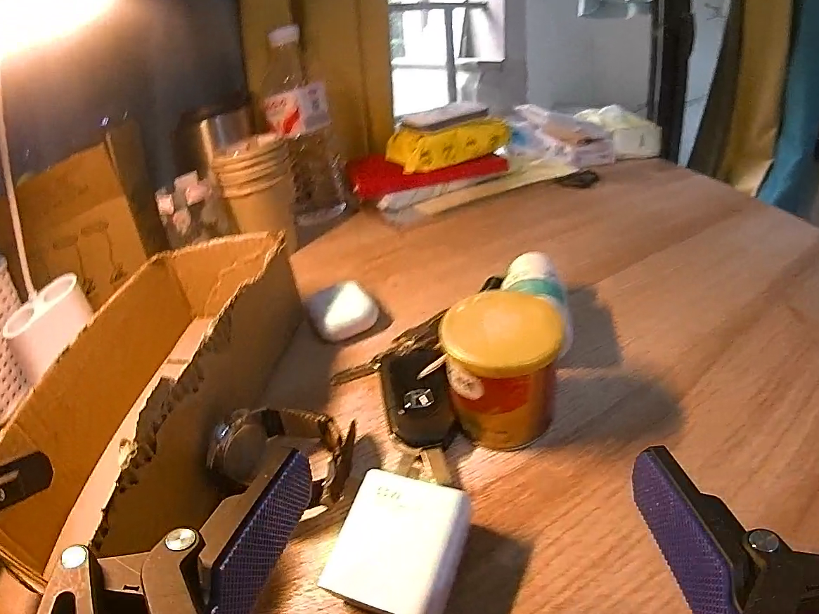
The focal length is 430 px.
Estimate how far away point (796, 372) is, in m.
0.23
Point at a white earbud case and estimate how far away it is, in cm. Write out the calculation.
Pixel: (343, 309)
Opposite edges: (312, 324), (374, 299)
Span in pixels = √((374 − 312)² + (324 − 299)²) = 67 px
True span ≈ 4.6 cm
Distance = focal length × true span ÷ span in pixels = 430 × 4.6 ÷ 67 = 29.5 cm
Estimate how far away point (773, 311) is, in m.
0.29
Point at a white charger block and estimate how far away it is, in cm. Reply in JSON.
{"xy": [398, 546], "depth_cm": 14.6}
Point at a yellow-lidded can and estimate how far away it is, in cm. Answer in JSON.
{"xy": [503, 371], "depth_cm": 17.9}
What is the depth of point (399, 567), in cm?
14.0
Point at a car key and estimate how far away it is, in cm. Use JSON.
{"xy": [415, 406], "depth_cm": 22.1}
